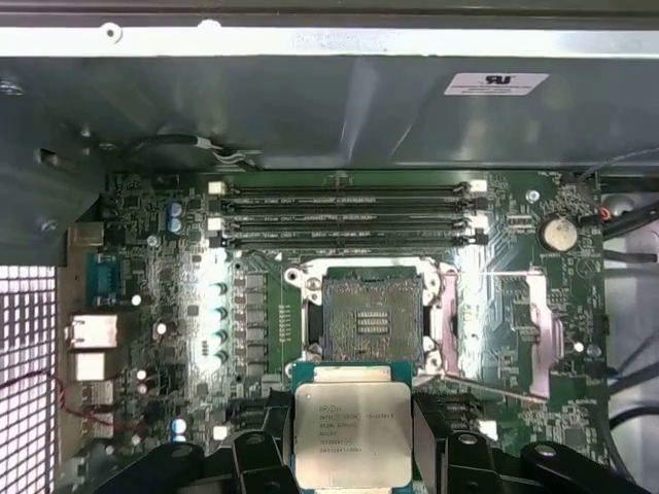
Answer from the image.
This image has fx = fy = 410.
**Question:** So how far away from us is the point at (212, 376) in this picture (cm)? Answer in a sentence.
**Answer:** Measured from the camera, the point at (212, 376) is 24.0 cm away.

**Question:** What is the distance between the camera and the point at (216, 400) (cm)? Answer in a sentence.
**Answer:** The depth of the point at (216, 400) is 23.9 cm.

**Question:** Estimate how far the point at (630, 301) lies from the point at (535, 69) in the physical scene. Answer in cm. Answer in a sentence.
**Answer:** The distance from the point at (535, 69) to the point at (630, 301) is 20.8 cm.

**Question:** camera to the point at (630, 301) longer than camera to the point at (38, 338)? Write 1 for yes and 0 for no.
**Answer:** 1

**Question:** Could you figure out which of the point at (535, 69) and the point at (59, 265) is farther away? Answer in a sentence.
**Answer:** Between the point at (535, 69) and the point at (59, 265), the more distant from the lens is the point at (59, 265).

